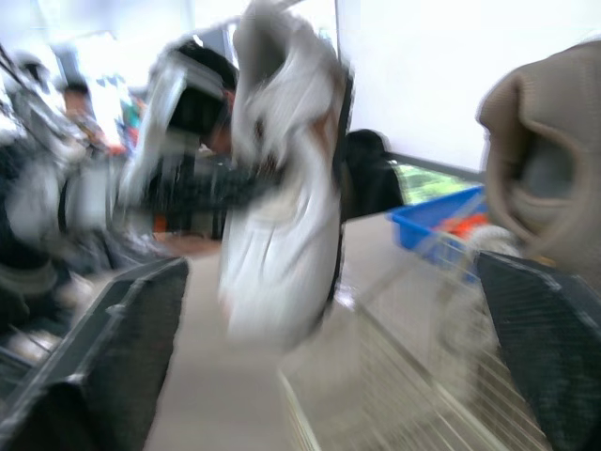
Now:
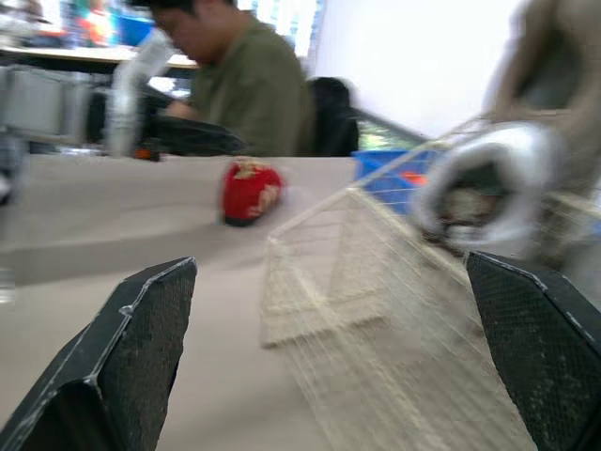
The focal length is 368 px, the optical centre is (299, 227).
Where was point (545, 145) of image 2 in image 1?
hidden
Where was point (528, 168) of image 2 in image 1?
hidden
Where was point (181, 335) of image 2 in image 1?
on the gripper
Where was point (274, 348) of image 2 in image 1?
out of view
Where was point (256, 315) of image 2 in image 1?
[297, 434]
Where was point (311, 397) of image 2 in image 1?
out of view
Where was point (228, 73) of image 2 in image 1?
hidden
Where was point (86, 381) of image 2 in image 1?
on the gripper
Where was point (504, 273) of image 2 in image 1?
on the gripper
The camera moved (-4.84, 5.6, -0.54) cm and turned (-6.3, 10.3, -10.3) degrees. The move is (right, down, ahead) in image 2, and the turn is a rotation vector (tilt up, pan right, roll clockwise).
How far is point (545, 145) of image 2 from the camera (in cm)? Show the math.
In image 1: hidden, so can't triangulate
Depth ≈ 17.2 cm
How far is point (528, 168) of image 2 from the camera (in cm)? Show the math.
In image 1: hidden, so can't triangulate
Depth ≈ 16.8 cm
